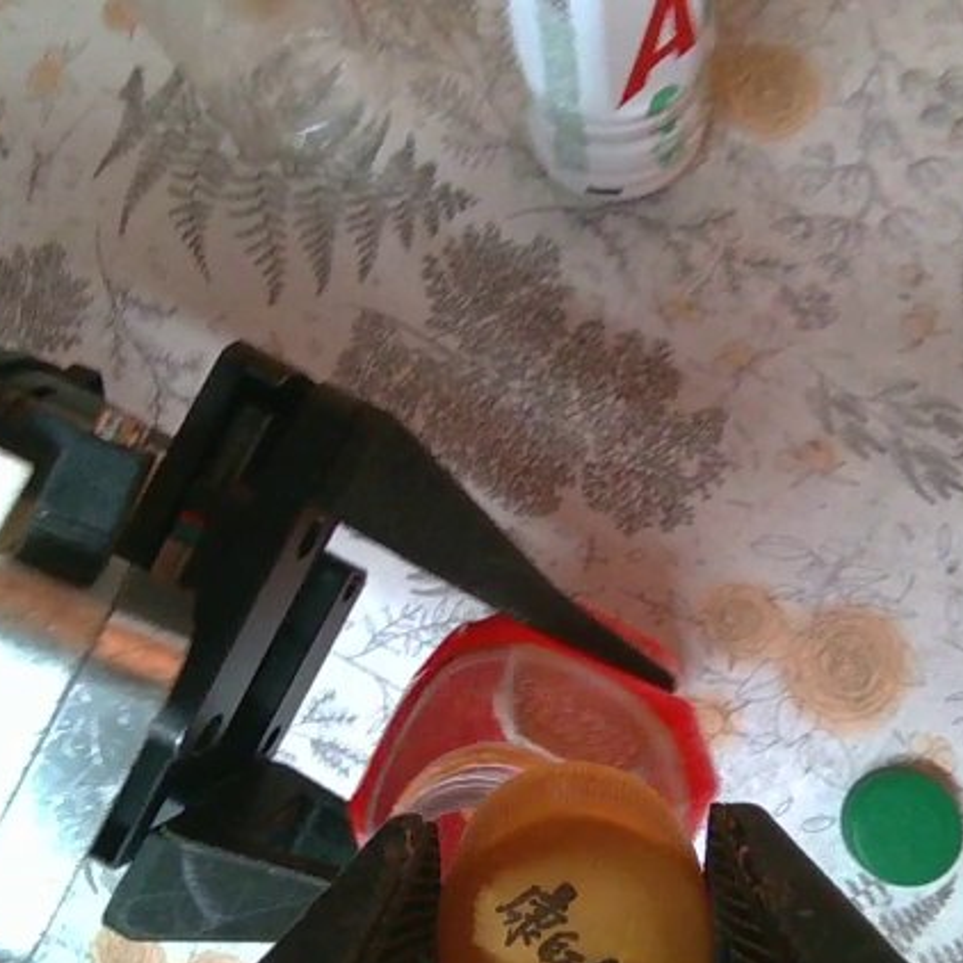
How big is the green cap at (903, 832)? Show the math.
True size ≈ 4.0 cm
Edges: (903, 765), (903, 884)
Size in pixels = 884 - 765 = 119 px
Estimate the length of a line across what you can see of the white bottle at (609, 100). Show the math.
True size ≈ 6.1 cm
Edges: (532, 100), (708, 100)
Size in pixels = 708 - 532 = 176 px
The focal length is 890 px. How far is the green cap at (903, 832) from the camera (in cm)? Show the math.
Depth = focal length · true size / size in pixels = 890 · 4.0 / 119 = 29.9 cm
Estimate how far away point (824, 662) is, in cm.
32.1
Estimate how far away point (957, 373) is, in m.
0.325
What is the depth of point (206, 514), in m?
0.153
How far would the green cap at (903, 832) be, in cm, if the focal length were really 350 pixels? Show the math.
Depth = focal length · true size / size in pixels = 350 · 4.0 / 119 = 11.8 cm
